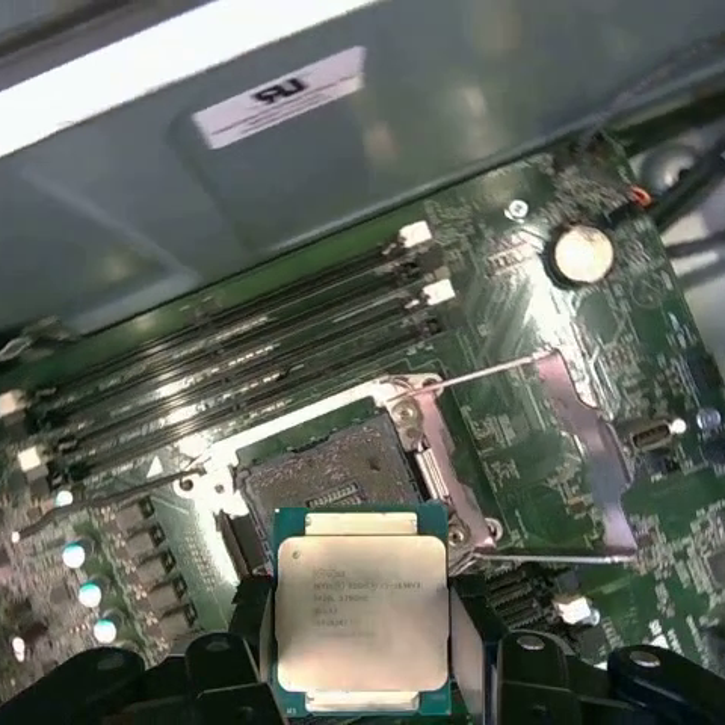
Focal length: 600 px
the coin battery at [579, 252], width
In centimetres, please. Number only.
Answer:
2.1
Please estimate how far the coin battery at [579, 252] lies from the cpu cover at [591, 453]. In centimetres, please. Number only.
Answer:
7.1
